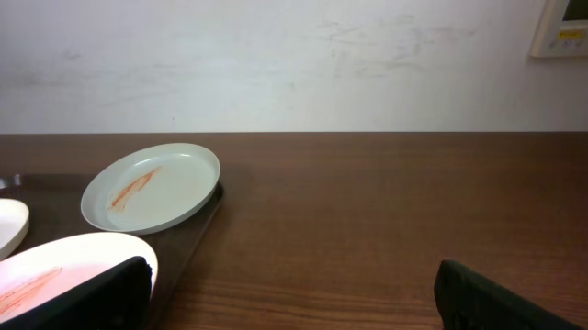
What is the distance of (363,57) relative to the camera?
54.0 centimetres

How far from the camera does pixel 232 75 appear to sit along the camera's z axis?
1.927 ft

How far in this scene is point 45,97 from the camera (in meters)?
0.66

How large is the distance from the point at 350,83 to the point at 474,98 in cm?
23.2

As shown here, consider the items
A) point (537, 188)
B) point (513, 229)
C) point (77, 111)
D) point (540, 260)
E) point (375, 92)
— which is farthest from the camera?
point (77, 111)

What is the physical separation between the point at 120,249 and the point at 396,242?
1.010 ft

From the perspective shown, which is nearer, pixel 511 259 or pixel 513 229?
pixel 511 259

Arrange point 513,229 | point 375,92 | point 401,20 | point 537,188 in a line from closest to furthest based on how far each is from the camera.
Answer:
point 513,229
point 537,188
point 401,20
point 375,92

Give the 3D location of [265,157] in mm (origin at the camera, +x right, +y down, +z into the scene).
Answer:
(-47, -12, 539)

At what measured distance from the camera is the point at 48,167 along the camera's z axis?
0.55 m

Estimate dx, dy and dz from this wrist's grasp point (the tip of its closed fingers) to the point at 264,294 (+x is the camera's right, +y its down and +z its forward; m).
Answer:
(-0.026, 0.092, 0.192)

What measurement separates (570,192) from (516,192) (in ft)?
0.23

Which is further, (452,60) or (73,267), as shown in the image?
(452,60)

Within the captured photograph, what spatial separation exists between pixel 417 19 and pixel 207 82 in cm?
40.4

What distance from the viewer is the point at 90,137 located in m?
0.67

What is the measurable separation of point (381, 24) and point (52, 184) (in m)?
0.61

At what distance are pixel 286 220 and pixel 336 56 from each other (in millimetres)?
328

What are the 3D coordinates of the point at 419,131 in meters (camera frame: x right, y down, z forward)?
(0.257, -0.065, 0.597)

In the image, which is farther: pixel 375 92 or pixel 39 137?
pixel 39 137

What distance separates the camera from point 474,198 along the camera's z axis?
0.40 meters

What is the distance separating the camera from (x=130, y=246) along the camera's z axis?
1.070 feet

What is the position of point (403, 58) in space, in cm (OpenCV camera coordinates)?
(20.2, -19.0, 53.3)

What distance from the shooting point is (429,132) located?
59.2cm

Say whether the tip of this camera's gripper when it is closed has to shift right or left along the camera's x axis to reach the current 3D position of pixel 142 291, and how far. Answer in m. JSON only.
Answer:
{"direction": "left", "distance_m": 0.045}

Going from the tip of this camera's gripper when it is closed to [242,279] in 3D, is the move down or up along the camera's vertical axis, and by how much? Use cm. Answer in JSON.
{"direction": "down", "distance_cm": 8.3}

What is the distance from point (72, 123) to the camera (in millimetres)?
688

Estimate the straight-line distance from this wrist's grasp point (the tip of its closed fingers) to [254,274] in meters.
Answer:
0.23
